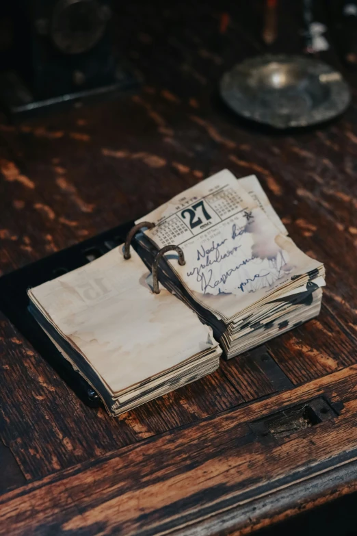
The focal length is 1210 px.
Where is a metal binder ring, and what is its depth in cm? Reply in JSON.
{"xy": [158, 260], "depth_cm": 79.6}
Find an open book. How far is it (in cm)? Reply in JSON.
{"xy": [190, 297], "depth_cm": 80.6}
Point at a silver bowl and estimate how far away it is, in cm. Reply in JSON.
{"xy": [284, 91], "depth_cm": 102.8}
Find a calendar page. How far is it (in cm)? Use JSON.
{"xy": [228, 242], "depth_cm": 82.1}
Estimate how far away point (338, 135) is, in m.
1.01
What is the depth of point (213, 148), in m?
1.00
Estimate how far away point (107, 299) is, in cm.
80.4
